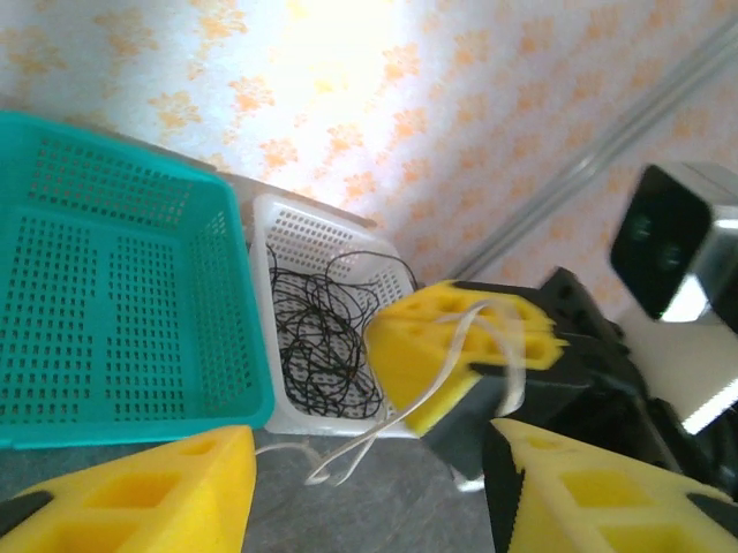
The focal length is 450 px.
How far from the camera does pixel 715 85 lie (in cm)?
67.6

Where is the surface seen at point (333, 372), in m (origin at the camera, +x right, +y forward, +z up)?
(-0.041, 0.632, -0.132)

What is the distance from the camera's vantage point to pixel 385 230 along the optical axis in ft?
2.683

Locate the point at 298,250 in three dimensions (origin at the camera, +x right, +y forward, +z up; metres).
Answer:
(-0.103, 0.715, 0.043)

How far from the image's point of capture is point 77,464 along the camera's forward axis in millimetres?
395

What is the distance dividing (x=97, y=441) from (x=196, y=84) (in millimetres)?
395

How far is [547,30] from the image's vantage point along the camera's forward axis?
0.589 m

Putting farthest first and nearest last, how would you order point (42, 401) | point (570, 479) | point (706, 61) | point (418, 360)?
point (706, 61), point (42, 401), point (418, 360), point (570, 479)

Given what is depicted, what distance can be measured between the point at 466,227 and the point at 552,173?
0.591ft

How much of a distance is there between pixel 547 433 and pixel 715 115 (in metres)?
0.813

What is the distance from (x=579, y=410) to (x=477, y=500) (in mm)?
597

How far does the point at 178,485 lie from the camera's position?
0.067m

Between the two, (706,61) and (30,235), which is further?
(706,61)

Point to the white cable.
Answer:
[461,340]

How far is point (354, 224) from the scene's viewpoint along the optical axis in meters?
0.740

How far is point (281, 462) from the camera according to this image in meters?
0.515

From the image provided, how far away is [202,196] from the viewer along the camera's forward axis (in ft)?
1.942
